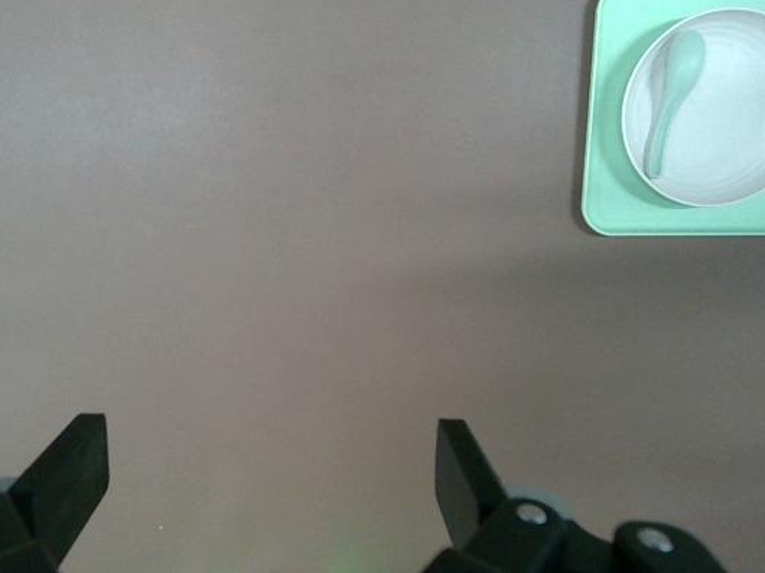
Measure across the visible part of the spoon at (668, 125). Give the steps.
Physical span ≈ 14.9 cm
Endpoints: (655, 178), (692, 31)
Span in the image = √((692 - 655)² + (178 - 31)²) = 152 px
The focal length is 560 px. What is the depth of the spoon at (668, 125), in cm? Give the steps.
Distance from the camera = focal length · physical span / span in the image = 560 · 14.9 / 152 = 54.9 cm
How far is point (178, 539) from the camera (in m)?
0.680
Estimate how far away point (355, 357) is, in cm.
63.9
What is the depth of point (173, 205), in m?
0.615
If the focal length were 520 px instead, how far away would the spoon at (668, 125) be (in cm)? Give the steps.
Distance from the camera = focal length · physical span / span in the image = 520 · 14.9 / 152 = 51.0 cm
